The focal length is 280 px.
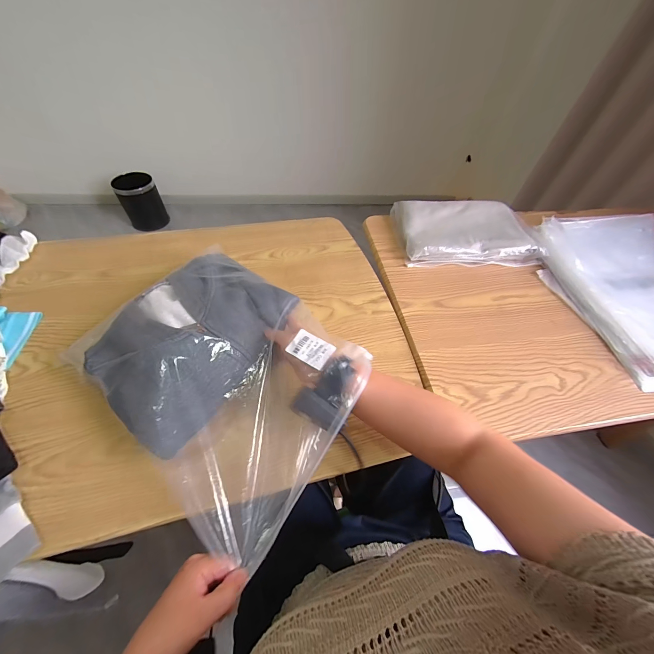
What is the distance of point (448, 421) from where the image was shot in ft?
1.046

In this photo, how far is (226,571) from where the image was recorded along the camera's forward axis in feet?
0.963

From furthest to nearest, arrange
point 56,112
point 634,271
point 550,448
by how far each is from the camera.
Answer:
point 56,112
point 550,448
point 634,271

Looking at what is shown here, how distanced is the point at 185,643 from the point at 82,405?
0.332 metres

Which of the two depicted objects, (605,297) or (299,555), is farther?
(605,297)

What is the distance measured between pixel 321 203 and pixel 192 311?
7.877ft

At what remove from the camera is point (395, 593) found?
221 millimetres

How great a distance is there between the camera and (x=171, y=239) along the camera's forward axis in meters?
0.656

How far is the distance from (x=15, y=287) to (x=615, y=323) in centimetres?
117.5

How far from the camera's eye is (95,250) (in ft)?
2.028

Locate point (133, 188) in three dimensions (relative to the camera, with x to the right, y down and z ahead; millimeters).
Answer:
(-1144, -816, 1637)

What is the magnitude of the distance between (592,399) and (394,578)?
47.5cm

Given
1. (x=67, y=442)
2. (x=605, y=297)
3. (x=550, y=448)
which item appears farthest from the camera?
(x=550, y=448)

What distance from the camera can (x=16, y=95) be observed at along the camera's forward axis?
156.9 centimetres

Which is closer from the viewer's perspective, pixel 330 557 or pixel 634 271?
pixel 330 557

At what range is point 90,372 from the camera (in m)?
0.379

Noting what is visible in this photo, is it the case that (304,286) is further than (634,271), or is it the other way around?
(634,271)

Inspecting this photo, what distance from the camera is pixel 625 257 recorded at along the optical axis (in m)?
0.663

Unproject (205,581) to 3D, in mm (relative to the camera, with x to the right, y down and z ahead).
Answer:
(-123, 259, 281)

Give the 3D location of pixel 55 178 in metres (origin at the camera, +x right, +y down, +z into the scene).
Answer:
(-1.814, -0.993, 1.852)

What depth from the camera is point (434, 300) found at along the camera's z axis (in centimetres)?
58.0

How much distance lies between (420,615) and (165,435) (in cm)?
30.1

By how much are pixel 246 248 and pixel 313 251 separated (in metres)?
0.155
